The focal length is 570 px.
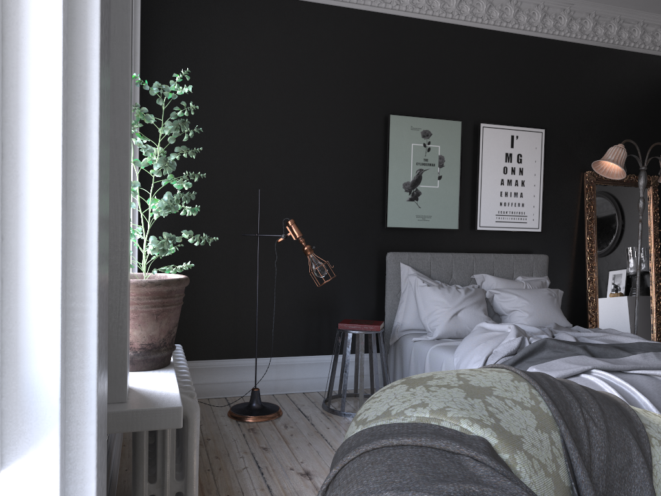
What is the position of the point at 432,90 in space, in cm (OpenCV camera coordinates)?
(98, -164, 553)

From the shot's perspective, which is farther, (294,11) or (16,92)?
(294,11)

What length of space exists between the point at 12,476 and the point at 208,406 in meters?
4.34

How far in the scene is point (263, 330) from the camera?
16.8 ft

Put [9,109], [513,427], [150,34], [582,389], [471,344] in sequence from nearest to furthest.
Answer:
1. [9,109]
2. [513,427]
3. [582,389]
4. [471,344]
5. [150,34]

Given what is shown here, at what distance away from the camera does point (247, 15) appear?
16.3ft

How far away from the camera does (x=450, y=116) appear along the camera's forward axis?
18.4 ft

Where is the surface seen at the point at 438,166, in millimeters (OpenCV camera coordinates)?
(1045, -893, 5531)

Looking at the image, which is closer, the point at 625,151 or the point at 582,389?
the point at 582,389

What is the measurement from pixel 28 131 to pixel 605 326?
21.1ft

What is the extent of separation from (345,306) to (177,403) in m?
3.69

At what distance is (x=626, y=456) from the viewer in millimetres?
1220

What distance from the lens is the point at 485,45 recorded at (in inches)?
224

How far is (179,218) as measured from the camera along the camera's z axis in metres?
4.86

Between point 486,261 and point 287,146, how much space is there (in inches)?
87.7

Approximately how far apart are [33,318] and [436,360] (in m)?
4.08

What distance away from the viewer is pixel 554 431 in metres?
1.13

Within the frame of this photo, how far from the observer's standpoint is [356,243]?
17.6 ft

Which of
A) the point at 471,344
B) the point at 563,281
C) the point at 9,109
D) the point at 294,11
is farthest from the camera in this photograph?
the point at 563,281

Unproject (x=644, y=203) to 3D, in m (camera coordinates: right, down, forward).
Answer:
(3.02, -0.53, 5.50)

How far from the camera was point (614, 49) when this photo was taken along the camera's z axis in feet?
20.2

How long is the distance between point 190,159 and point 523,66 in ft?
11.4

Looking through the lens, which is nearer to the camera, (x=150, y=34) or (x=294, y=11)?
(x=150, y=34)
